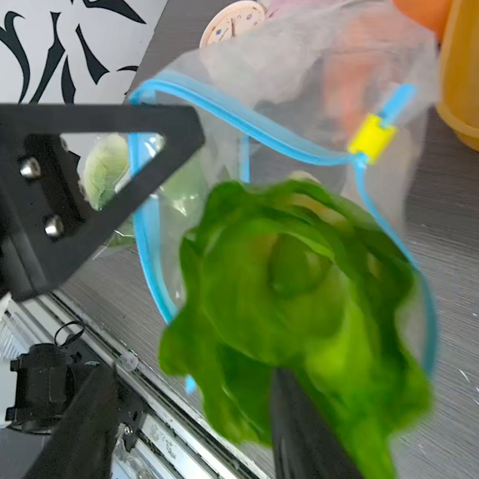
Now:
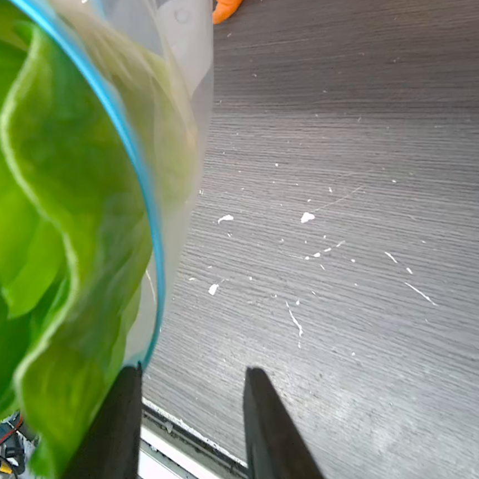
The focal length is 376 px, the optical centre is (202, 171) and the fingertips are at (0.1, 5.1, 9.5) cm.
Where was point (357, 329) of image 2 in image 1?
[426, 426]
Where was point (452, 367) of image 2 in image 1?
out of view
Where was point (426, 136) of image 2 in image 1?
out of view
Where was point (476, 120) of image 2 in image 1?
out of view
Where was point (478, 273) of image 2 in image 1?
out of view
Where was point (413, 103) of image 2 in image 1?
out of view
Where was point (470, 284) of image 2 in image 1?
out of view
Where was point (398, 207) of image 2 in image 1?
[476, 337]
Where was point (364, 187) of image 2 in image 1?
[448, 312]
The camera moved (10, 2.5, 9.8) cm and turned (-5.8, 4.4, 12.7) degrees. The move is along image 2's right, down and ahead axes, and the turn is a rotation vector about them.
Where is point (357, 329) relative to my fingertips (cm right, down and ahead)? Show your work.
In image 1: (426, 426)
Lens distortion: small
Without the rotation = (426, 426) rotated by (5.8, -4.4, -12.7) degrees = (419, 319)
Parallax in x = 419 - 357 = 62 px
Pixels from centre = 419 - 202 = 217 px
Depth = (focal length * move right - pixels from centre * move ahead) / parallax = (376 * 10 - 217 * 9.8) / 62 = (3760 - 2126.6) / 62 = 1633.4 / 62 = 26.3 cm
Right of the camera ~ 10.9 cm
Down from the camera ~ 10.4 cm
Offset = (right, down, depth) - fingertips = (10.9, 10.4, 26.3) - (0.1, 5.1, 9.5) = (10.8, 5.3, 16.8) cm
Between the fingers? no
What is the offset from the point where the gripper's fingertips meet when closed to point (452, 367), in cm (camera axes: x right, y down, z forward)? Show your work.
In image 1: out of view, so can't triangulate
Estimated depth ~ 23.5 cm
Right of the camera ~ 15.7 cm
Down from the camera ~ 11.5 cm
Offset = (right, down, depth) - fingertips = (15.7, 11.5, 23.5) - (0.1, 5.1, 9.5) = (15.6, 6.4, 14.0) cm
Between the fingers? no
